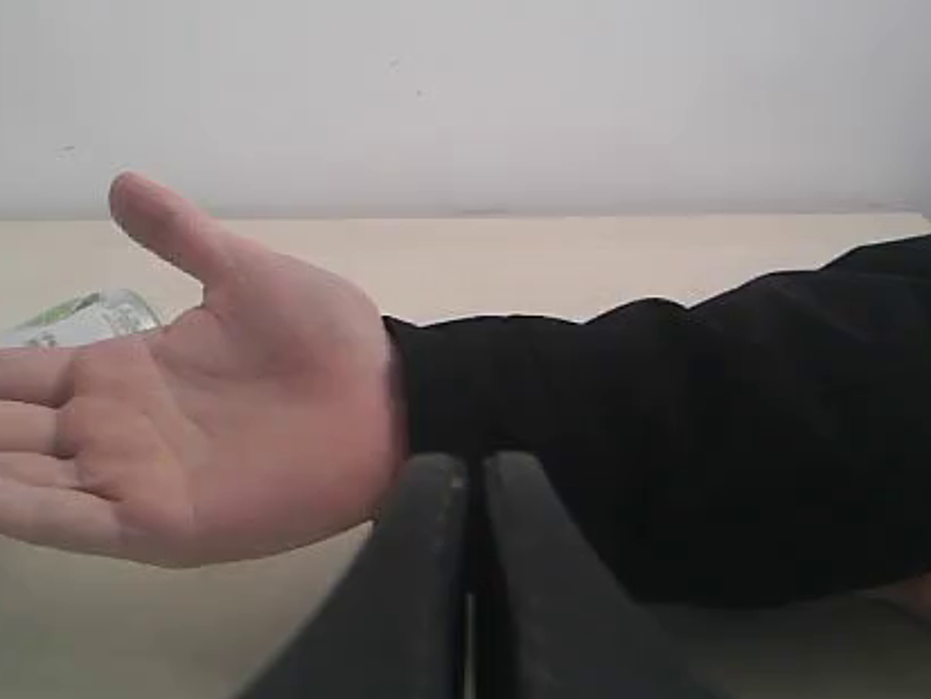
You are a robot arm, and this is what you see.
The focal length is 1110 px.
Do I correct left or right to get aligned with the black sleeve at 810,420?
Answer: right
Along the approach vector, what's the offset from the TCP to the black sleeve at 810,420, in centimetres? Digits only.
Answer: 17.9
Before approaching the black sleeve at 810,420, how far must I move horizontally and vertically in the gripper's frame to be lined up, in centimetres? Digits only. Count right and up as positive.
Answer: (9.9, -9.0)
